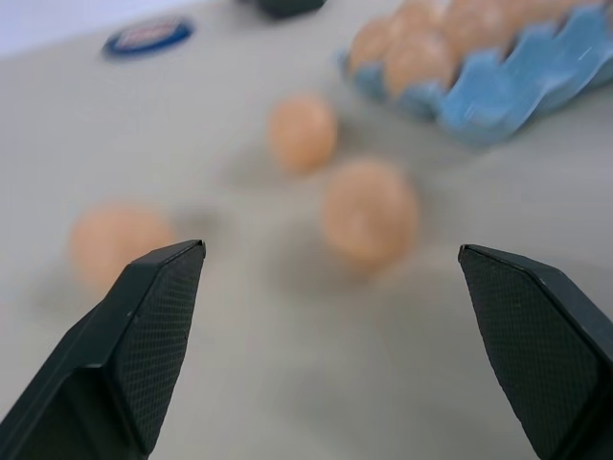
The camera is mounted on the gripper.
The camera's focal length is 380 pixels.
viewer distance to the spot at [123, 290]: 68 mm
distance camera to the spot at [530, 328]: 71 mm
the spot at [518, 63]–the spot at [184, 326] distance: 240 mm
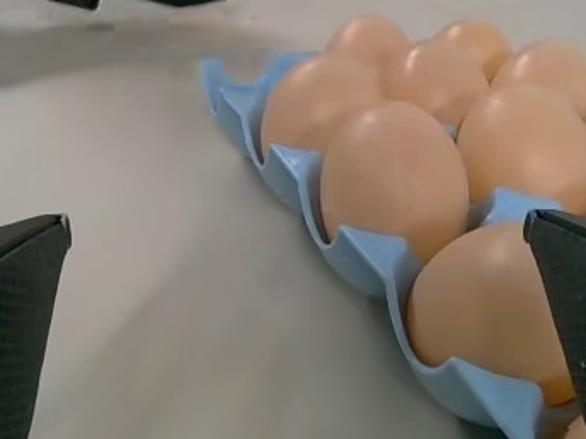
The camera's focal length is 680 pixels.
viewer distance to the spot at [396, 177]: 178 mm
distance camera to the spot at [499, 58]: 280 mm
the spot at [501, 213]–the spot at [396, 177] distance: 29 mm
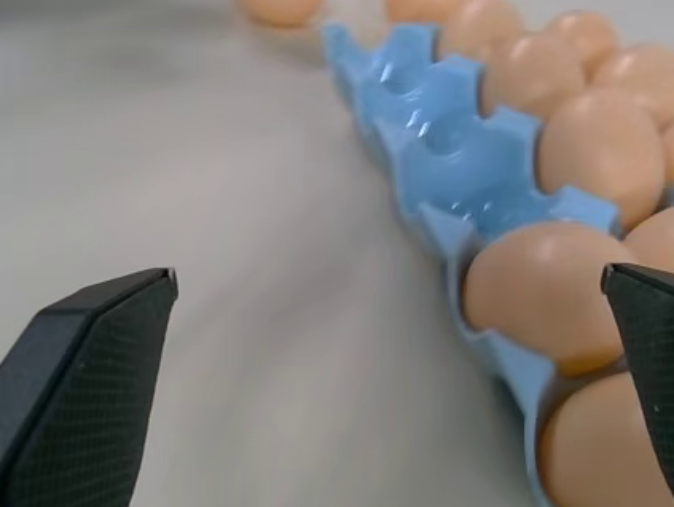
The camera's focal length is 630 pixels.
viewer distance to the spot at [94, 316]: 75 mm
distance camera to the spot at [351, 306]: 195 mm
the spot at [496, 458]–the spot at [351, 306] distance: 62 mm
